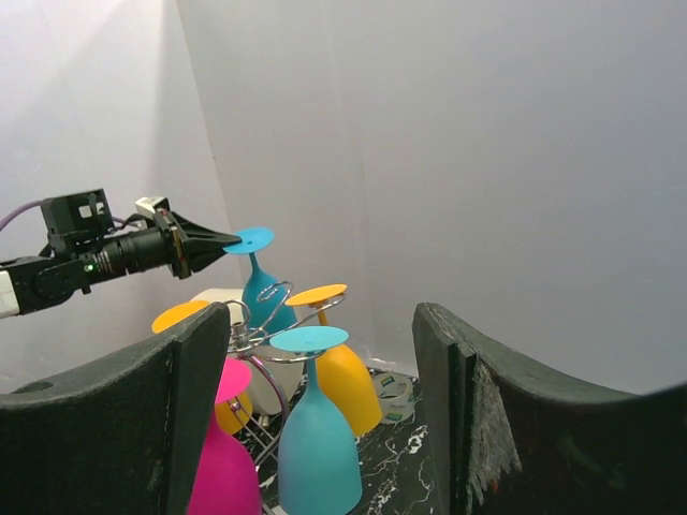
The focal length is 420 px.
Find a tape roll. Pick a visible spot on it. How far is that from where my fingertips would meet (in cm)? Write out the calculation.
Where the fingertips would meet: at (321, 309), depth ≈ 14.9 cm
Tape roll: at (392, 386), depth ≈ 84.2 cm
Ahead = object depth - fingertip depth = 84.2 - 14.9 = 69.3 cm
Right of the fingertips ≈ 10.4 cm
Down from the fingertips ≈ 23.3 cm
Straight-line distance = √(ahead² + right² + down²) = √(69.3² + 10.4² + 23.3²) = 73.8 cm
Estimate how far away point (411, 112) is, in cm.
76.6
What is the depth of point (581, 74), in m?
0.609
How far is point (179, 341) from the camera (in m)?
0.101
